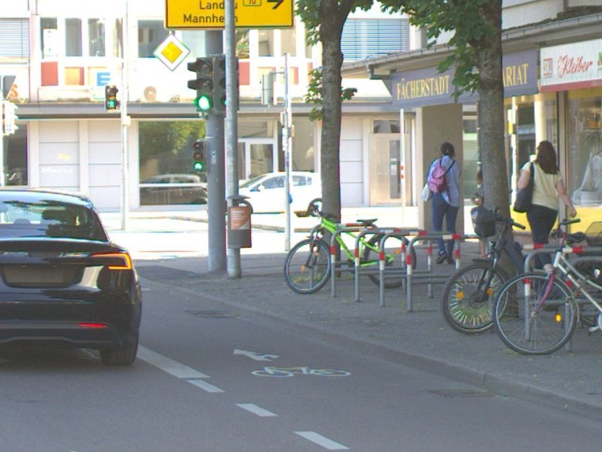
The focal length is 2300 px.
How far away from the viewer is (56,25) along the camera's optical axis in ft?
253

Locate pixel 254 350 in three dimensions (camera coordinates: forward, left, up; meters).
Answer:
(20.58, 0.41, -1.11)

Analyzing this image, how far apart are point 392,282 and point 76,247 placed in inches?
465

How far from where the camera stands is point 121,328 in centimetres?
1750

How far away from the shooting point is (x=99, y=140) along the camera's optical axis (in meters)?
77.8

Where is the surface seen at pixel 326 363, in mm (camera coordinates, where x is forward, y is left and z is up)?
(19435, -216, -1146)

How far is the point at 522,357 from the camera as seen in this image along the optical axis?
18.8 metres

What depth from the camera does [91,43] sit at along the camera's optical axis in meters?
77.9

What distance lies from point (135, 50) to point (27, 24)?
402cm

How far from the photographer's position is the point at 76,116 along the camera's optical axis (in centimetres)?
7747

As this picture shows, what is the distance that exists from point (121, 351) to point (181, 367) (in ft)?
4.35

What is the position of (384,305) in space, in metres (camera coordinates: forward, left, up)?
(24.91, -0.91, -0.85)

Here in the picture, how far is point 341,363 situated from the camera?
19478mm

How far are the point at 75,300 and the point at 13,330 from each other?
1.68ft

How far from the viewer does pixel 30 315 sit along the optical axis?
56.7 feet

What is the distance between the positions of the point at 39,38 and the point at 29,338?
198 feet

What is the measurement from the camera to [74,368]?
61.4ft

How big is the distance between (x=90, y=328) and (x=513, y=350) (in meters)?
3.94
